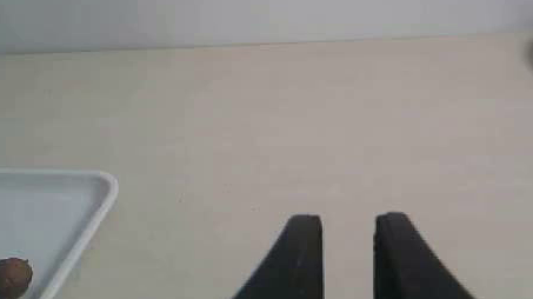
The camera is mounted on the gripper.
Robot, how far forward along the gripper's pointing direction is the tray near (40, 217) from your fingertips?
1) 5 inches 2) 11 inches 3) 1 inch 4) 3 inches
2)
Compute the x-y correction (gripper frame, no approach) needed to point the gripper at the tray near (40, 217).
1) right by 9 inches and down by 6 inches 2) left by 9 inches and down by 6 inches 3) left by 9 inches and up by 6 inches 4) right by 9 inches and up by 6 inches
2)
